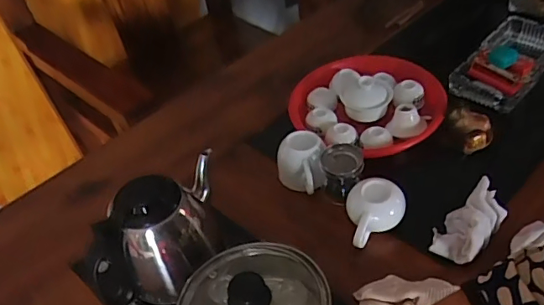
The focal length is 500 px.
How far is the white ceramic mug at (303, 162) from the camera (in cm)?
73.1
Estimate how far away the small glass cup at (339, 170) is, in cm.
71.5
